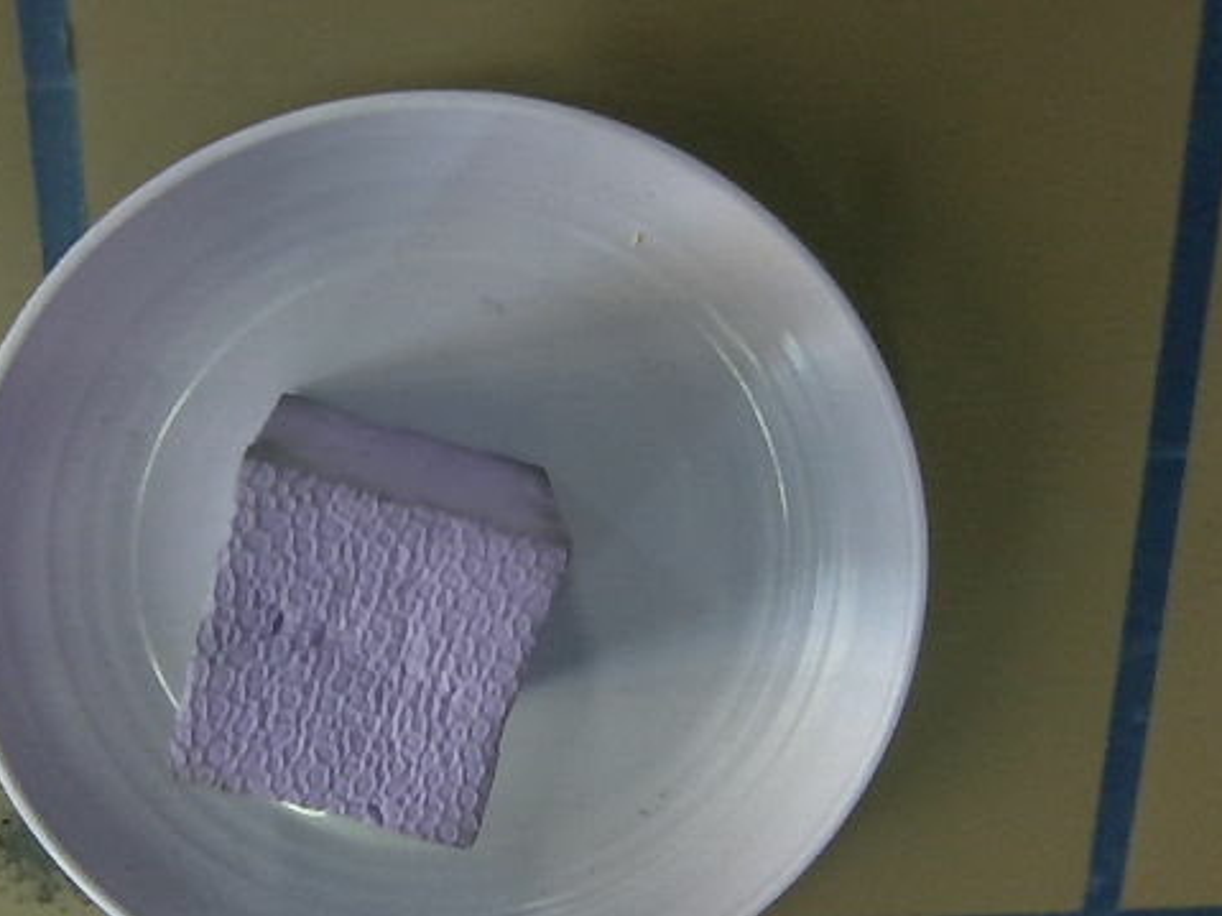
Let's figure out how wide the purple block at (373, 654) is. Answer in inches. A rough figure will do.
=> 2 inches.
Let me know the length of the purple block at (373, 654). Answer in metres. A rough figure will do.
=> 0.08 metres.
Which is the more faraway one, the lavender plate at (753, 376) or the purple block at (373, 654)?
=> The lavender plate.
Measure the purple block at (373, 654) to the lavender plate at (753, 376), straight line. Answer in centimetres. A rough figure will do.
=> 10 centimetres.
